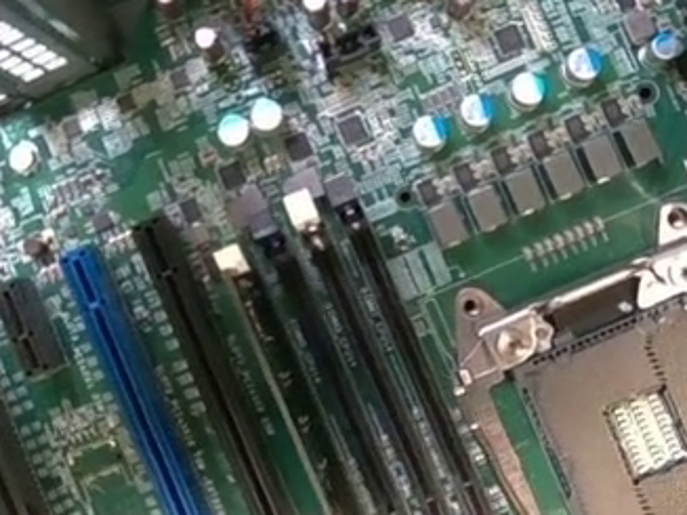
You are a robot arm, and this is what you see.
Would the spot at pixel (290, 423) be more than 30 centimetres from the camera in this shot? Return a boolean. False
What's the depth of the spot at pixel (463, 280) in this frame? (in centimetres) Approximately 21.5 centimetres.
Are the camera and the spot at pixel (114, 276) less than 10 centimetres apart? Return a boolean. False
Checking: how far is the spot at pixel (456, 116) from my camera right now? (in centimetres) Approximately 21.5 centimetres.
